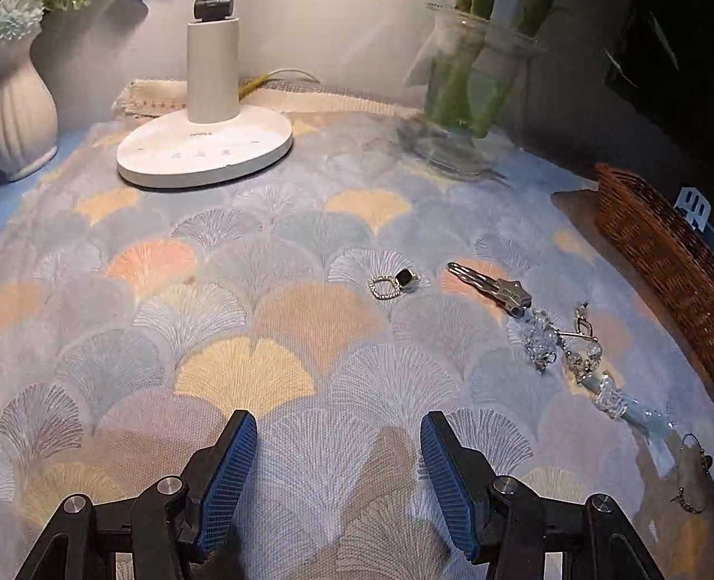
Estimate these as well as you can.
The white desk lamp at pixel (x=206, y=146) has a depth from the camera of 243 millimetres.
The fan-patterned tablecloth at pixel (x=248, y=303) appears at a camera distance of 163 millimetres.
The picture puts the dark square stone at pixel (x=406, y=275) at a depth of 186 millimetres.
The segment joining the white desk lamp at pixel (x=206, y=146) and the spot at pixel (x=177, y=510) has a length of 260 millimetres.
In the depth comparison of the silver star-ended clip at pixel (x=492, y=286) and the spot at pixel (x=160, y=361), the closer one is the spot at pixel (x=160, y=361).
The spot at pixel (x=480, y=291) sits 199 millimetres from the camera.
From where the picture was taken, the spot at pixel (x=228, y=546) is about 88 millimetres away.
